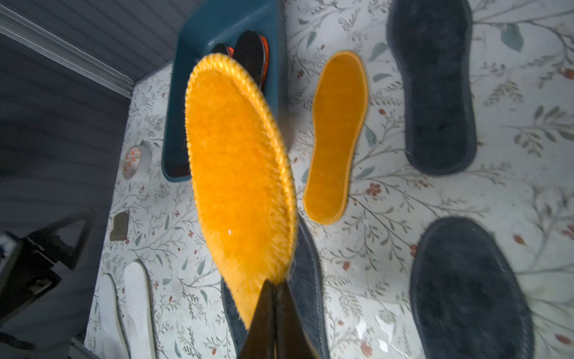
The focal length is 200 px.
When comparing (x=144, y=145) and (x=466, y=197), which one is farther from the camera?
(x=144, y=145)

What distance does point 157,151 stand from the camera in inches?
20.44

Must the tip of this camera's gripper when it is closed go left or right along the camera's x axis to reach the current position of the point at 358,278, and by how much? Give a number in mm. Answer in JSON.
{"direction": "right", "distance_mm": 95}

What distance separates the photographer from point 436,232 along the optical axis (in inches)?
8.19

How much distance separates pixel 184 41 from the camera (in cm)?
44.8

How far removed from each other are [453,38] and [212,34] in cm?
44.2

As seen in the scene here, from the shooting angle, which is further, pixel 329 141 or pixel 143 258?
pixel 143 258

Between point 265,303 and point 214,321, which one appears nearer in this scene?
point 265,303

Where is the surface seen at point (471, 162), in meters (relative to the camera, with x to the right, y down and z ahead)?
(0.199, -0.013, 0.206)

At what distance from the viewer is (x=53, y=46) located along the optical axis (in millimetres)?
561

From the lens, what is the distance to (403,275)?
0.713ft

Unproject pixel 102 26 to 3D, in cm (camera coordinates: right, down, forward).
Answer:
(-45.7, -36.5, 52.5)

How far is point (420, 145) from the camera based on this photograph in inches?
9.12

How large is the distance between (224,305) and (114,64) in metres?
0.76

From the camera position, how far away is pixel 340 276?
24.8 cm

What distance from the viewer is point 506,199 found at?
0.19 meters

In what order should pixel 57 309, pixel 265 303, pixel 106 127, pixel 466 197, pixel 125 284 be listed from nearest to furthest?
pixel 265 303, pixel 466 197, pixel 125 284, pixel 57 309, pixel 106 127

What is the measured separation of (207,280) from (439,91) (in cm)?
42.2

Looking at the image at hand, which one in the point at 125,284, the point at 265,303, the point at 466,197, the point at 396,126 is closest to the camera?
the point at 265,303

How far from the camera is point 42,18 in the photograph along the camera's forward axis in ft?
1.66

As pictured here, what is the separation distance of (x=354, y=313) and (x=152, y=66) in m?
0.80

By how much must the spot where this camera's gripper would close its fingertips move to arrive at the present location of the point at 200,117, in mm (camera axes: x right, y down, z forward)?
(-50, -86, 33)

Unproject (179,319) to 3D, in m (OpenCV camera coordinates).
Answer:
(-0.177, 0.242, 0.363)

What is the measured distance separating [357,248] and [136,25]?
27.49 inches

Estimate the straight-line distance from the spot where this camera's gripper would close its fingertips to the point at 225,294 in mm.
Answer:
266

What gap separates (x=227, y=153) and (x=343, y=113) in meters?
0.21

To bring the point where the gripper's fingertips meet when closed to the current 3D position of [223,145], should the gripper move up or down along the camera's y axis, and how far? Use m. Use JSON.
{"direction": "up", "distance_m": 0.068}
